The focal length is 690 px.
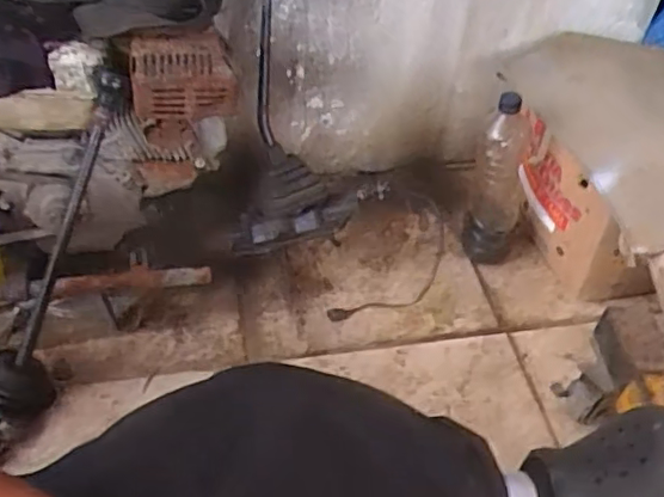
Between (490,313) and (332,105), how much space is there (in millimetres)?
454

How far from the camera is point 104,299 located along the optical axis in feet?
3.47

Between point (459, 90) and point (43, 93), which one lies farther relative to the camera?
point (459, 90)

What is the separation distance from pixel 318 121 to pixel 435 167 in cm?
28.1

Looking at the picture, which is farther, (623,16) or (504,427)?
(623,16)

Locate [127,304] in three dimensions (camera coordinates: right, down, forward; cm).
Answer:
(-31.6, 8.6, 107.1)

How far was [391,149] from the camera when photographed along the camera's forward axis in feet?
4.34

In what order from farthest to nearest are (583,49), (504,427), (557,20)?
(557,20), (583,49), (504,427)

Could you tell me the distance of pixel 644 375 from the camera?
85.4 centimetres

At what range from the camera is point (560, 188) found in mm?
1070

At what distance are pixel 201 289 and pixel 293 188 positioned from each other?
22.3 centimetres

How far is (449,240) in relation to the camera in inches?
48.25

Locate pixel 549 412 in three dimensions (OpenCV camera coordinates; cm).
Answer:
(31.4, 23.7, 100.2)

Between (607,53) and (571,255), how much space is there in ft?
1.03

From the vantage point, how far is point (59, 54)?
2.862 ft

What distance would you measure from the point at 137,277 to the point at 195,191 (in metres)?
0.18

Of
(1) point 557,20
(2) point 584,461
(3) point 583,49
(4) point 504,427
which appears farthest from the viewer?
(1) point 557,20

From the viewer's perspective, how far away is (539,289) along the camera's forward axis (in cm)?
115.8

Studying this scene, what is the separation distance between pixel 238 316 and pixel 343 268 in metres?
0.20

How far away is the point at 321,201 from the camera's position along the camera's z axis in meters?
1.07

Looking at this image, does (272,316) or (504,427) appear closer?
(504,427)

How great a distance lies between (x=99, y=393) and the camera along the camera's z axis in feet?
3.22

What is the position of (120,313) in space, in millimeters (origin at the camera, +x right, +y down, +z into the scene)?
(-326, 100, 1067)
